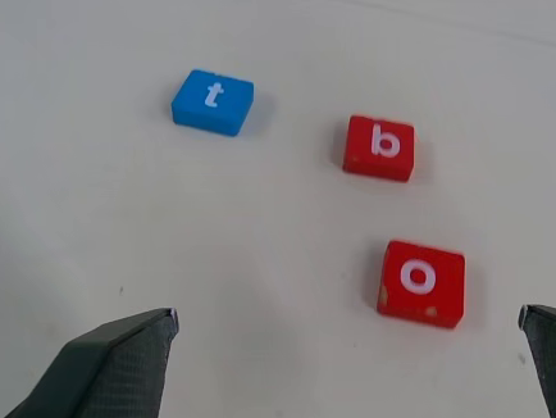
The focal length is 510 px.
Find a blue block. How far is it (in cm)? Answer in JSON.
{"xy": [212, 103], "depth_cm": 24.4}
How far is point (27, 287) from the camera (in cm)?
19.6
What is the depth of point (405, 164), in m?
0.240
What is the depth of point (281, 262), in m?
0.214
